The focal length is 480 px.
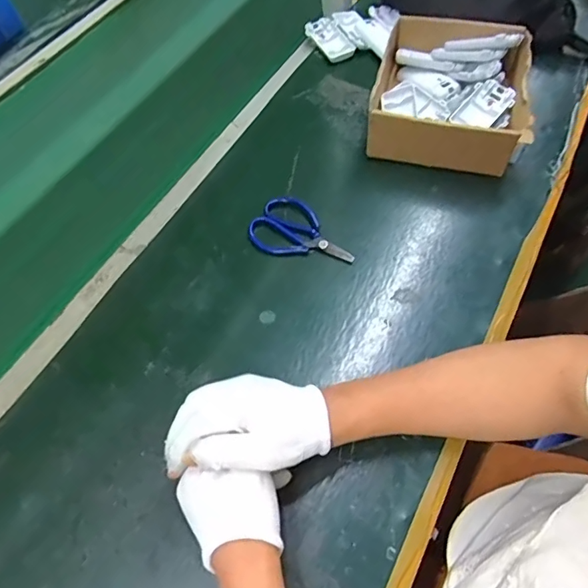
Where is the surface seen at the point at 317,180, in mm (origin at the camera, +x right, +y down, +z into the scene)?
(30, -143, 605)

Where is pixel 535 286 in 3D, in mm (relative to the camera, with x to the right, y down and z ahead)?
(690, -21, 1366)

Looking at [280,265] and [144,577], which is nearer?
[144,577]

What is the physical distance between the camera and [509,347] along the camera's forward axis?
0.426 metres

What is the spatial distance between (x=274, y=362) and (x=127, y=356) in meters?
0.155

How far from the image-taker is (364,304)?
515 millimetres

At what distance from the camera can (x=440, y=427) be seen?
1.353 feet

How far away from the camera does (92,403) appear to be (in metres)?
0.487

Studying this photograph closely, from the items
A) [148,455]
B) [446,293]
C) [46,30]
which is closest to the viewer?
[148,455]

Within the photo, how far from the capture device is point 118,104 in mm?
801

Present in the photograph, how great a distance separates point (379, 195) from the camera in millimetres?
604

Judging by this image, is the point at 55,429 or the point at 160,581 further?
the point at 55,429

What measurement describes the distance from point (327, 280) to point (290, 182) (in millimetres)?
158

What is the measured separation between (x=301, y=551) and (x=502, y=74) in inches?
23.86

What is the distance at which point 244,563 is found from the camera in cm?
34.5

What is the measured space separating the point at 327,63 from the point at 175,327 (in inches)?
18.52

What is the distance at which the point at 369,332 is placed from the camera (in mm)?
500

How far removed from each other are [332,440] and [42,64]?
80.1 centimetres

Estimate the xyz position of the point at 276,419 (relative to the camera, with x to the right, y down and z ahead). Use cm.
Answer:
(-1.4, 10.0, 38.8)

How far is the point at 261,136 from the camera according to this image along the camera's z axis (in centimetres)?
65.4

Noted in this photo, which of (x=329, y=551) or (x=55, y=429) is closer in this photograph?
(x=329, y=551)

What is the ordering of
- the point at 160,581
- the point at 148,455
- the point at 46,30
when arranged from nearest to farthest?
the point at 160,581, the point at 148,455, the point at 46,30

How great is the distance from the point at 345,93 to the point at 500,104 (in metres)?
0.208
